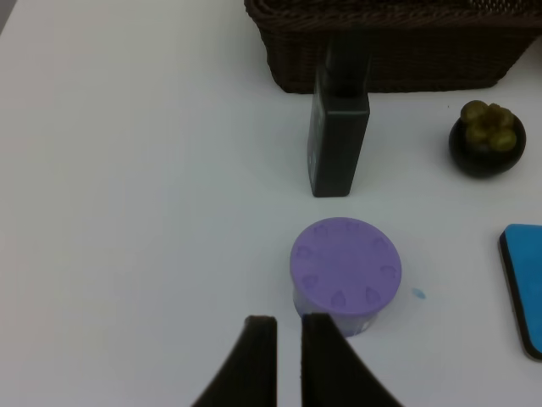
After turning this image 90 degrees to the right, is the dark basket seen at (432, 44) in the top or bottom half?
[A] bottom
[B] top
[A] bottom
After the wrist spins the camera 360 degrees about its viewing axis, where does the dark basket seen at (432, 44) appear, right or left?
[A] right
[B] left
[A] right
